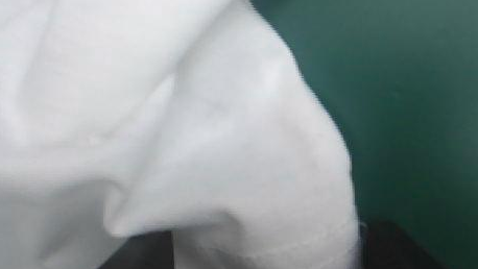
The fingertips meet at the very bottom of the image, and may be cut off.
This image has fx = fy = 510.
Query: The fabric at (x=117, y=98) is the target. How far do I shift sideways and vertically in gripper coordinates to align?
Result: left 0.035 m, up 0.037 m
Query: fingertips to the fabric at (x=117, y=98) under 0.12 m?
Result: yes
